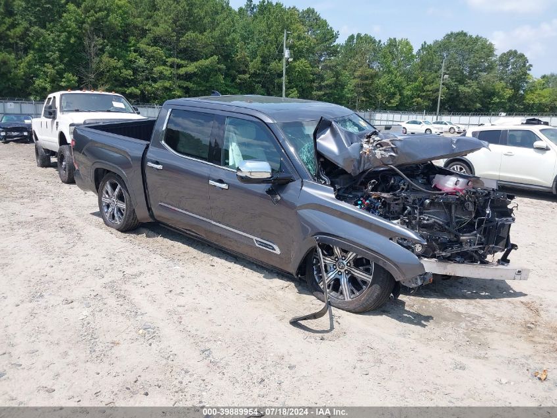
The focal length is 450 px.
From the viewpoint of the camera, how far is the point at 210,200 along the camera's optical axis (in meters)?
5.12

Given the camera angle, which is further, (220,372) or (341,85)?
(341,85)

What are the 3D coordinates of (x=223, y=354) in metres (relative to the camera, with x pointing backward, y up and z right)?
(-3.66, -1.17, -0.44)

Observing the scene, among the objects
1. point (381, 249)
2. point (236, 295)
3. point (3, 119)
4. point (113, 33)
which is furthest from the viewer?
point (113, 33)

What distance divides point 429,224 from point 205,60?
49485 mm

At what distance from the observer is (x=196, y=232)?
18.0 feet

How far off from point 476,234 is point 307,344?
1984 mm

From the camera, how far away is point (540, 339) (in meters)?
4.00

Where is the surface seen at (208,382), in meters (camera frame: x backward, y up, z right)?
(-3.29, -1.26, -0.50)

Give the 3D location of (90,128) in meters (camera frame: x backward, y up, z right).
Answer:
(-7.11, 1.26, -2.95)

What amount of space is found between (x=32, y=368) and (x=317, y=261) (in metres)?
2.60

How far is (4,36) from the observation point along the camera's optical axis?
45.2 m

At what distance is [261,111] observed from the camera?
4.88 m

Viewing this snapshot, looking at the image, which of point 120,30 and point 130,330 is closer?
point 130,330

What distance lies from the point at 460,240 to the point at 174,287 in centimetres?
295

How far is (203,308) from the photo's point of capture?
4.43 m

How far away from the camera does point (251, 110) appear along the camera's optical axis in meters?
4.92

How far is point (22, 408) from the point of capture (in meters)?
2.99

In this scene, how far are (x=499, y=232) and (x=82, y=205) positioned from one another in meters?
7.08

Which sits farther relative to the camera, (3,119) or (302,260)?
(3,119)

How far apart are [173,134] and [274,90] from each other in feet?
186

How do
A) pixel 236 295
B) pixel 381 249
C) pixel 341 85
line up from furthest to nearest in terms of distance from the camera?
pixel 341 85 → pixel 236 295 → pixel 381 249

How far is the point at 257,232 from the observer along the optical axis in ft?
15.6
